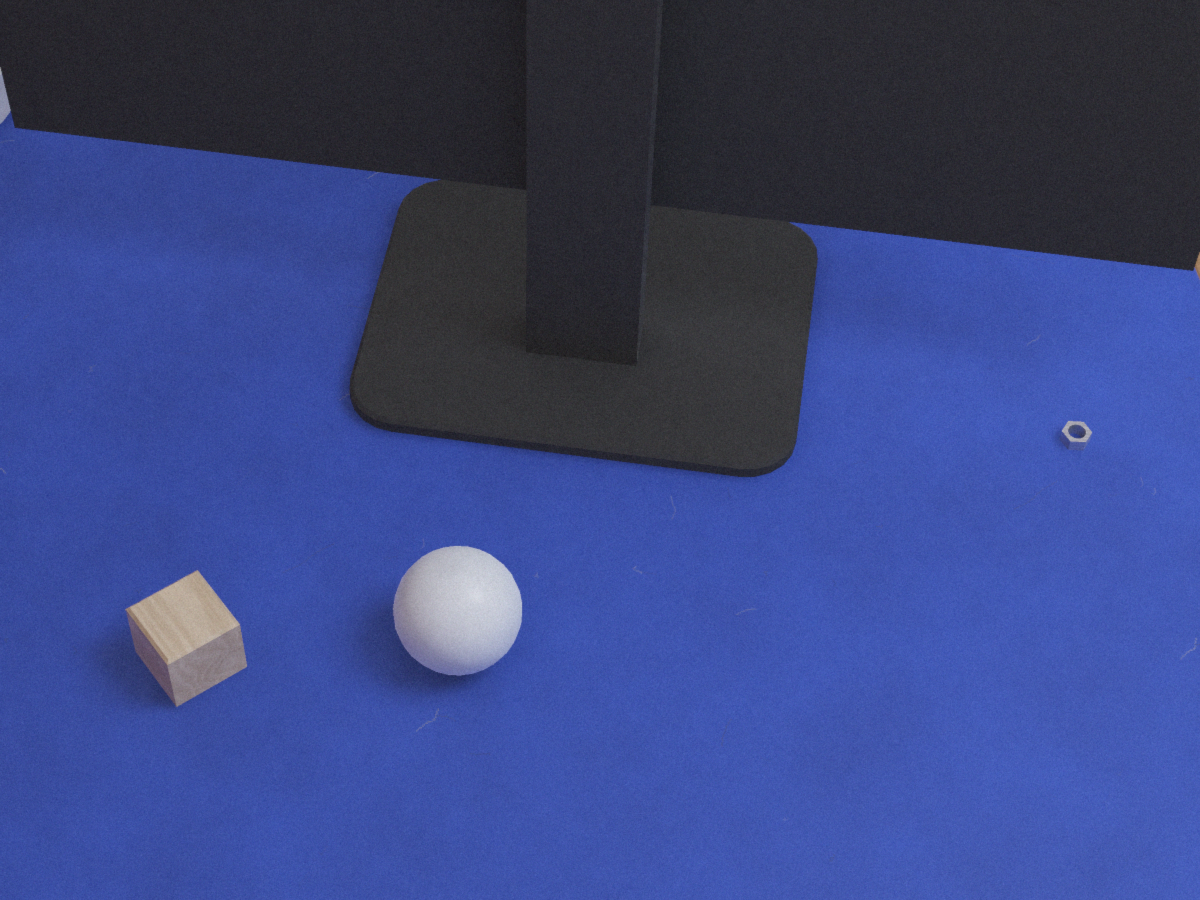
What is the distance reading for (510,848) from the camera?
95.1cm

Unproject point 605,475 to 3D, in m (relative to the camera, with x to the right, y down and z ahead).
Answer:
(0.003, 0.012, 1.079)

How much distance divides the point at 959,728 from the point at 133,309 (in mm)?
463

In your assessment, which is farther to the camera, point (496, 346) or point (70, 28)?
point (496, 346)

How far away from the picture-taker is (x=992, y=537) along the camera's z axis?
106.1cm

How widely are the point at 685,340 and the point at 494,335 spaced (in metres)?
0.095

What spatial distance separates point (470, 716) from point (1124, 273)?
43.0cm

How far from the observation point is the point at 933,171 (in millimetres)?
1018

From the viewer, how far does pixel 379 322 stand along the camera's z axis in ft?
3.686

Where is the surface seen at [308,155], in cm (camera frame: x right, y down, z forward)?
(-13.8, -14.0, 106.7)

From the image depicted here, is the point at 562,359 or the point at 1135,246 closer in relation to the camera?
the point at 1135,246

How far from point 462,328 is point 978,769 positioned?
0.338 meters

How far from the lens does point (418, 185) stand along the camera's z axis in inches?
47.22

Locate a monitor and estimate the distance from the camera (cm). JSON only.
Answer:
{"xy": [632, 135], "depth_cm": 99.1}

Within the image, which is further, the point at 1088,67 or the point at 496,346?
the point at 496,346

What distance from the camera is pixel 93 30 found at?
1.026 meters

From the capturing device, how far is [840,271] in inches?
45.97

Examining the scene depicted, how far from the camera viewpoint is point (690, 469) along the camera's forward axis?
3.540 ft

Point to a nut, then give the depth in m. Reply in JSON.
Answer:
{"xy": [1078, 430], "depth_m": 1.100}
